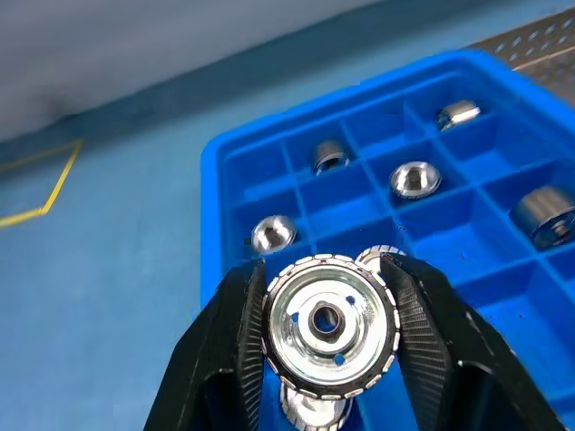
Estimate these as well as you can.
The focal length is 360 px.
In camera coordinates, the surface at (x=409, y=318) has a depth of 0.081 meters.
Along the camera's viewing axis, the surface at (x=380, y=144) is 0.288 meters out.
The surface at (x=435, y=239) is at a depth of 0.226 meters.
